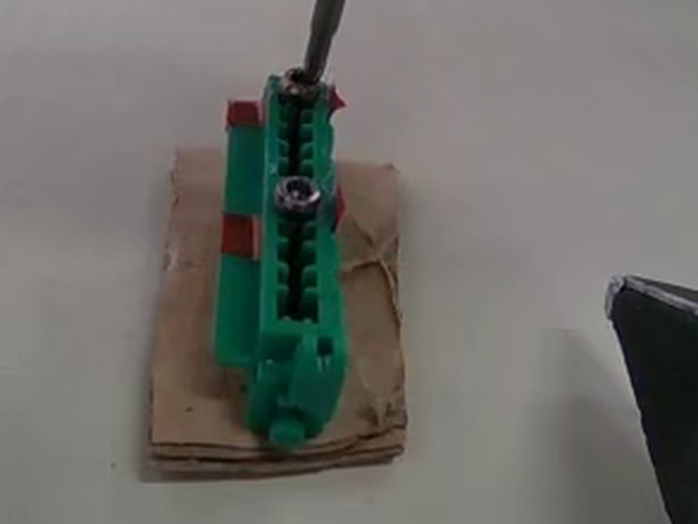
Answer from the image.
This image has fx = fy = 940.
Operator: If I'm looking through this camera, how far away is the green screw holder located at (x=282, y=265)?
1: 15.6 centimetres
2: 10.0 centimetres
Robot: 2
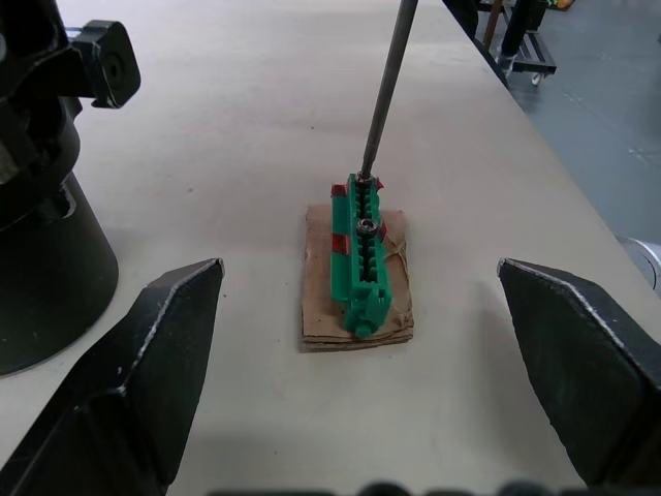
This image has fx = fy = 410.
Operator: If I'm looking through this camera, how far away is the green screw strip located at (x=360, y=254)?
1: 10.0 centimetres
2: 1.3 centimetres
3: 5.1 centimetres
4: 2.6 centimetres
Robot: 1
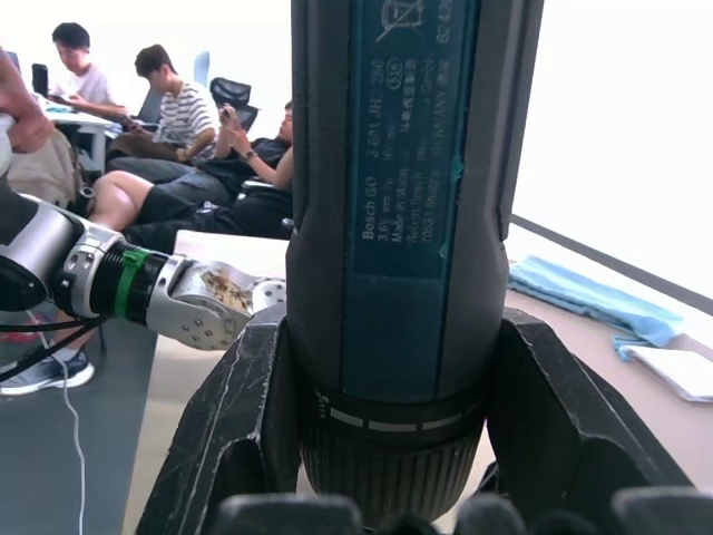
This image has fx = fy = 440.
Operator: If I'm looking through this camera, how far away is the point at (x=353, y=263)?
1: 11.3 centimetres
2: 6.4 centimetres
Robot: 2
